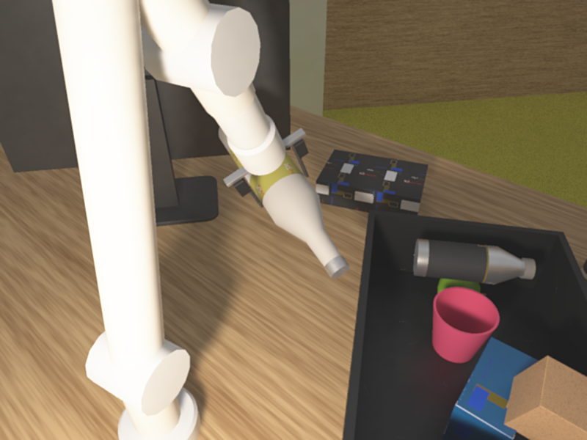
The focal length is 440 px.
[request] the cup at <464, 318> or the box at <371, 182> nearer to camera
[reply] cup
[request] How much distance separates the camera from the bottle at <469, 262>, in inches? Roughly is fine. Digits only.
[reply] 25
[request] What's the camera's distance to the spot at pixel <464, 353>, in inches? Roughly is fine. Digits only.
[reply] 24
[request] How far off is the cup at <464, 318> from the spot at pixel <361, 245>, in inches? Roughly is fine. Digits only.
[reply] 10
